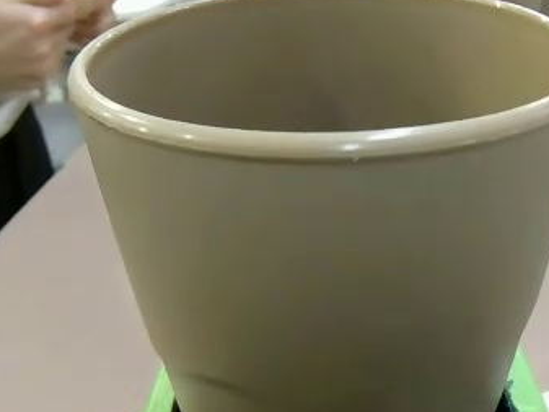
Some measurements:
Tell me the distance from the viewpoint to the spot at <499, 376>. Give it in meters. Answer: 0.092 meters.
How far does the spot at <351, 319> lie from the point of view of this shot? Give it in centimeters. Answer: 7.1 centimeters.
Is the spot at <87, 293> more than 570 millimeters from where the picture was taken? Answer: No.
